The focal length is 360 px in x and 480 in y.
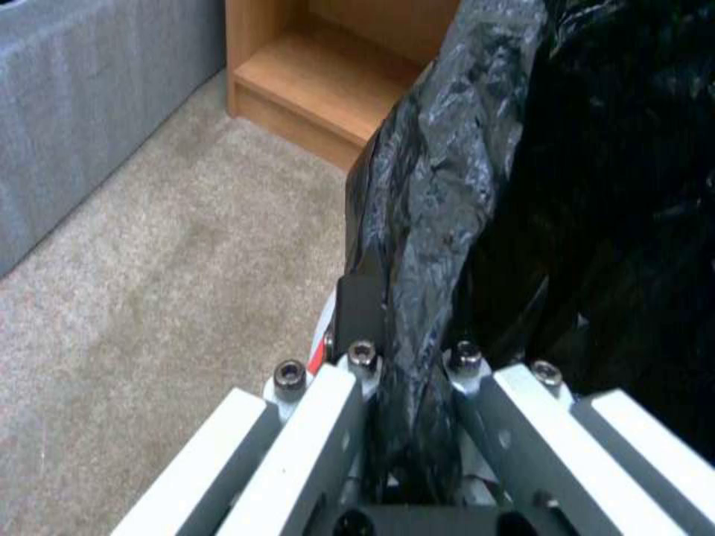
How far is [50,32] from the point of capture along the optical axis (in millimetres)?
377

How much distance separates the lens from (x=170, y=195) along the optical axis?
1.723 feet

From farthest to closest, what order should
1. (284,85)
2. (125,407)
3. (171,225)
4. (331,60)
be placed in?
(331,60)
(284,85)
(171,225)
(125,407)

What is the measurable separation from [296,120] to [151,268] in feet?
0.97

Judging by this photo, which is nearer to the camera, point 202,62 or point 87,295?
point 87,295

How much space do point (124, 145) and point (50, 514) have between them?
0.36 meters

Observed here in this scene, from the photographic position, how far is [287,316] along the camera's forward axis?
1.527 ft

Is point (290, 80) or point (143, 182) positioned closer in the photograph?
point (143, 182)

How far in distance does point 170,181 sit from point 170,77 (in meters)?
0.14

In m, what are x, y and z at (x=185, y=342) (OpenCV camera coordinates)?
(-0.197, 0.066, 0.417)

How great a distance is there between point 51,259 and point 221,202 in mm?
209

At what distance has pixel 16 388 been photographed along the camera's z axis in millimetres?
354

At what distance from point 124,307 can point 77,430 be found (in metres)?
0.11

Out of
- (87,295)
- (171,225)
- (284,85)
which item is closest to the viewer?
(87,295)

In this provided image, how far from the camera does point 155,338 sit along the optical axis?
0.41 meters

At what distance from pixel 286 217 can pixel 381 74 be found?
0.31 m

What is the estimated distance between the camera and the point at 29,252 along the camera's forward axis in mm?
427

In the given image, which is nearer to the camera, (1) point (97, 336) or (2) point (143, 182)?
(1) point (97, 336)

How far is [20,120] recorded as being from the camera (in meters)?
0.37

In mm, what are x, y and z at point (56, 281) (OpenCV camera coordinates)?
(-350, 13, 419)

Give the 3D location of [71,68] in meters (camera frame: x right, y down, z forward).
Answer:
(-0.323, -0.169, 0.408)

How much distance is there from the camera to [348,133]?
1.947 ft

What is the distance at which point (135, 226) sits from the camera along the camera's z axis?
0.48 metres
